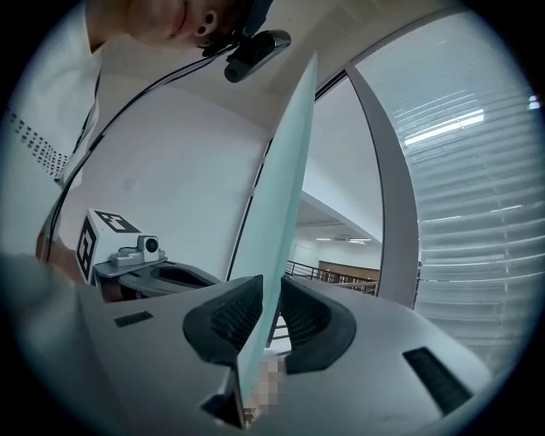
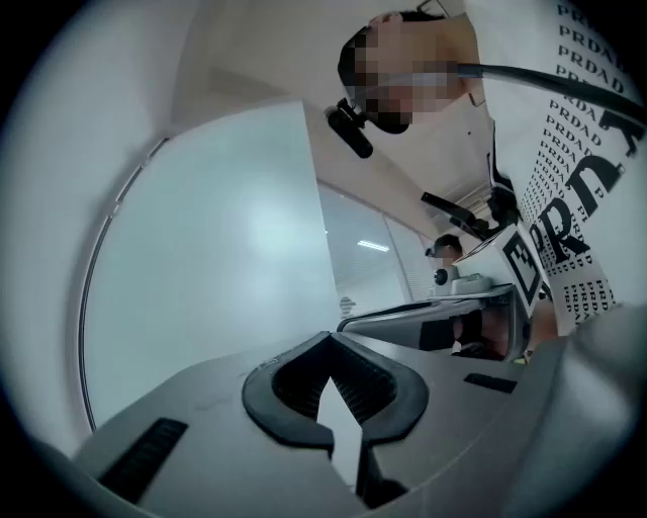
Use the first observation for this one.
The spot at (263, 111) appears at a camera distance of 120.1 centimeters.
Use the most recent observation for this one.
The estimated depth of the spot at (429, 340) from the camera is 8.1 centimeters.
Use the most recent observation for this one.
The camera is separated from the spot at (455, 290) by 11.9 centimeters.
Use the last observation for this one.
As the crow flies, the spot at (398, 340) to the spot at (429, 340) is 2.1 centimeters.
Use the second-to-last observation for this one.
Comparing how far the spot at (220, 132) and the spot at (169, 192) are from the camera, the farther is the spot at (220, 132).
